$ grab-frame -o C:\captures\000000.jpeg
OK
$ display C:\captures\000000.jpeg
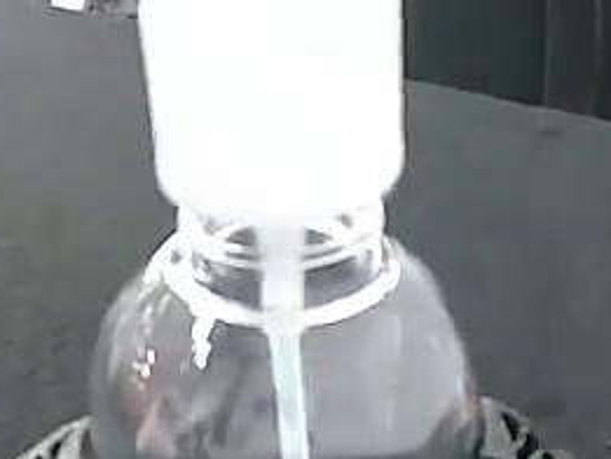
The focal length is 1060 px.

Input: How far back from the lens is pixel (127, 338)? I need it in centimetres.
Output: 11.8 centimetres
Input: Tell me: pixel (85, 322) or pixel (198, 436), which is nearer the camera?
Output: pixel (198, 436)
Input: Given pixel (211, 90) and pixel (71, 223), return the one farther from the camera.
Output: pixel (71, 223)
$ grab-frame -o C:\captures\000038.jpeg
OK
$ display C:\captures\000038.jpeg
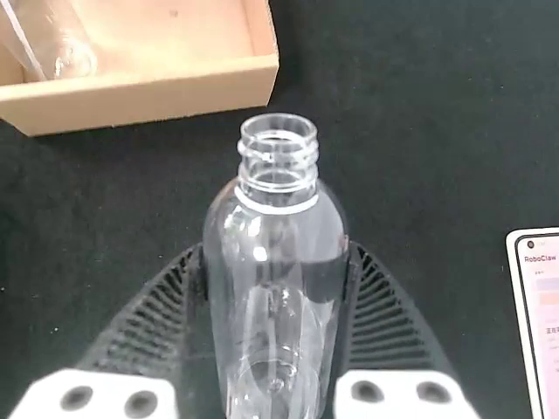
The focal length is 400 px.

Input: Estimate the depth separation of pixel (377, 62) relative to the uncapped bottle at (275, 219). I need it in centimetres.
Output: 17.5 centimetres
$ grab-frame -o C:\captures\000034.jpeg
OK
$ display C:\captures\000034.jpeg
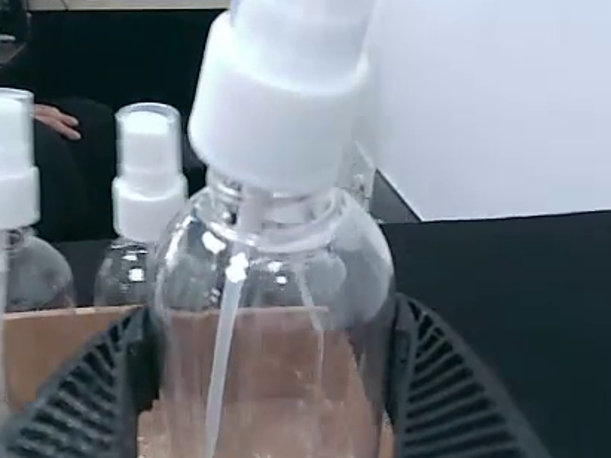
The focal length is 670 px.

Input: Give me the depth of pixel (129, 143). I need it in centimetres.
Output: 21.3 centimetres
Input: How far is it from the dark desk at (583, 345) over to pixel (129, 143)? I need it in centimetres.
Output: 23.8 centimetres
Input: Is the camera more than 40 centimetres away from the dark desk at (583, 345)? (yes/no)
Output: no
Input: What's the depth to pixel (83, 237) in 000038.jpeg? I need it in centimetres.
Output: 24.0 centimetres
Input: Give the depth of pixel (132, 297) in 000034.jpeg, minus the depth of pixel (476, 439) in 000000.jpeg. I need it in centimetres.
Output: 11.2 centimetres
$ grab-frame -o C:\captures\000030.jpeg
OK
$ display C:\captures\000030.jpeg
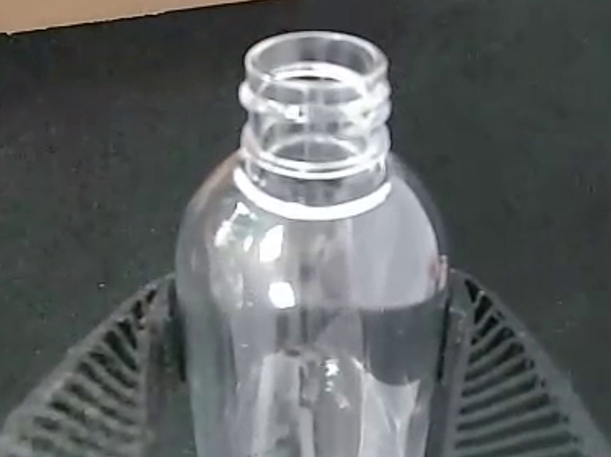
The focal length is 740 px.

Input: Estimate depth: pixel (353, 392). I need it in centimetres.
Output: 11.8 centimetres
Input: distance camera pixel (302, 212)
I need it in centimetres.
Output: 10.9 centimetres
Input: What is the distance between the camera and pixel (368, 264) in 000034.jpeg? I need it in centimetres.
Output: 11.5 centimetres
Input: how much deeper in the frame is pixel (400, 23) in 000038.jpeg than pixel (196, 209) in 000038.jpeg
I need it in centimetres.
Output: 4.0 centimetres
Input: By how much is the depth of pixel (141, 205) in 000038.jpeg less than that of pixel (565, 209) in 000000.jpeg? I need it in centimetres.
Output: 18.3 centimetres
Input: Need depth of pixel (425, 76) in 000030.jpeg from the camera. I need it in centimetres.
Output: 25.9 centimetres
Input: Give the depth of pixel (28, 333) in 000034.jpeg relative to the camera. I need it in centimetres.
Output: 24.0 centimetres
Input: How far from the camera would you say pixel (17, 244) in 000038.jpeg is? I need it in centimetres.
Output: 23.0 centimetres
